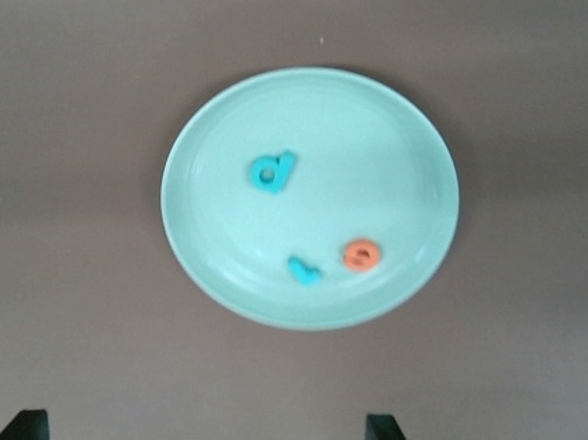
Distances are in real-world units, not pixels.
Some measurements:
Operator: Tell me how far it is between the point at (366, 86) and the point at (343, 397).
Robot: 11.5 inches.
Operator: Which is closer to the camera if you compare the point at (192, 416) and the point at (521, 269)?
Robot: The point at (521, 269).
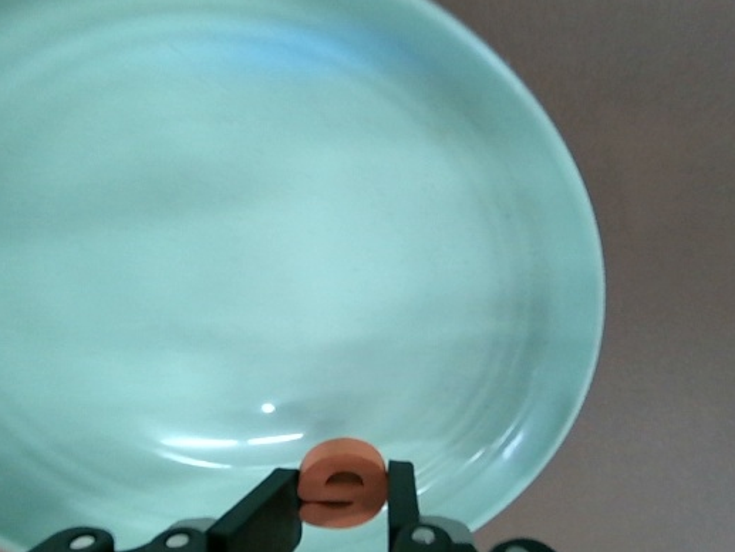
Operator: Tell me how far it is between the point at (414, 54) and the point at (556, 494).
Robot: 6.8 inches.
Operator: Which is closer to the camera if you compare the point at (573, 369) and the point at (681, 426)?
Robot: The point at (573, 369).
